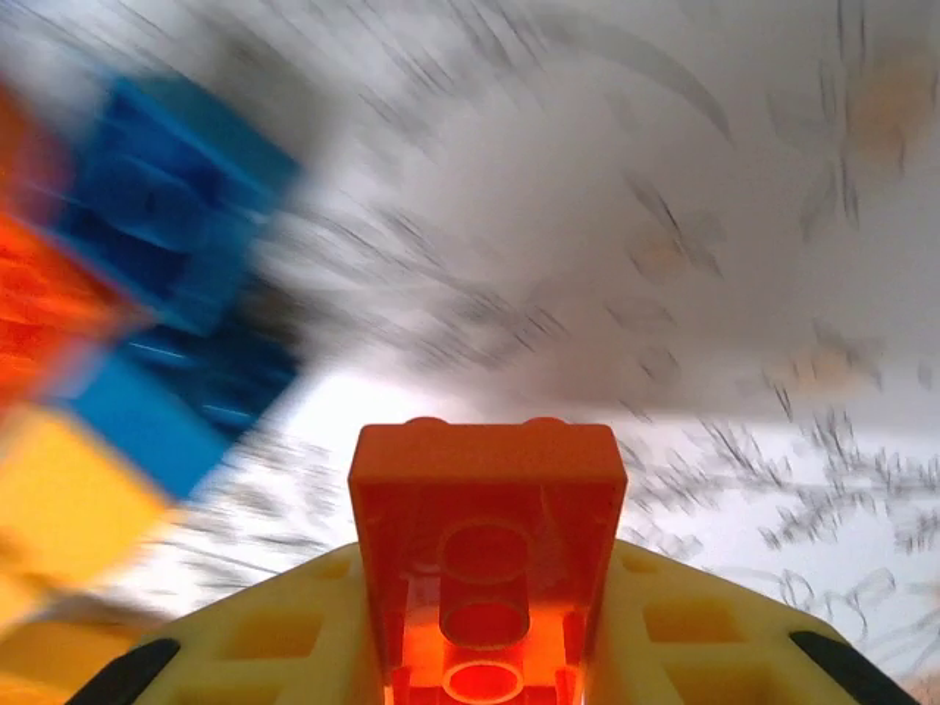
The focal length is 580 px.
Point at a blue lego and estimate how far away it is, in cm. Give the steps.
Position in the image: (178, 187)
Edges: (121, 288), (222, 104)
Size in the image = sqrt((222 - 121)^2 + (288 - 104)^2) = 210 px
Real size ≈ 3.8 cm
Distance = focal length * real size / size in the image = 580 * 3.8 / 210 = 10.5 cm
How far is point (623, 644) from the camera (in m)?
0.06
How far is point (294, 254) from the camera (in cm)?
11.7
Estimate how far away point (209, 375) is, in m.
0.11
